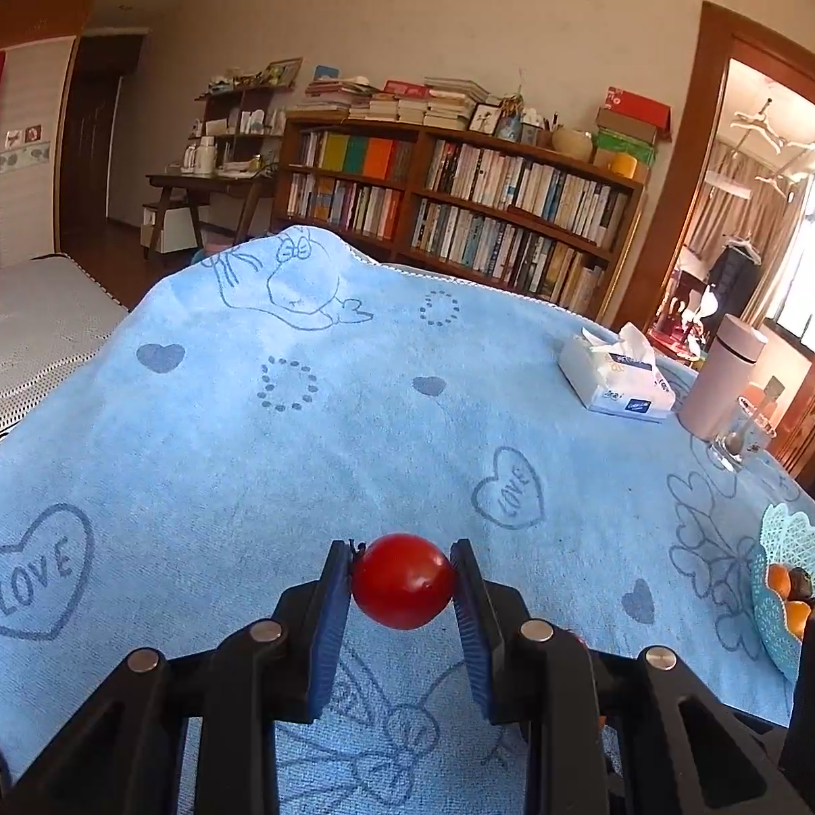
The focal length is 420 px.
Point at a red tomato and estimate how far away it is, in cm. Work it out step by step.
Location: (403, 580)
Edge pixels: (358, 559), (447, 603)
Size in pixels = √((447 − 358)² + (603 − 559)²) = 99 px
True size ≈ 2.8 cm
Distance from the camera = focal length × true size ÷ size in pixels = 420 × 2.8 ÷ 99 = 11.9 cm
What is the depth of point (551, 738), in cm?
4.7
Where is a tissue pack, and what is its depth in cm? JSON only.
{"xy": [616, 379], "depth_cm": 39.5}
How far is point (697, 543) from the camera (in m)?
0.291
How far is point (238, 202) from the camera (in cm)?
233.3
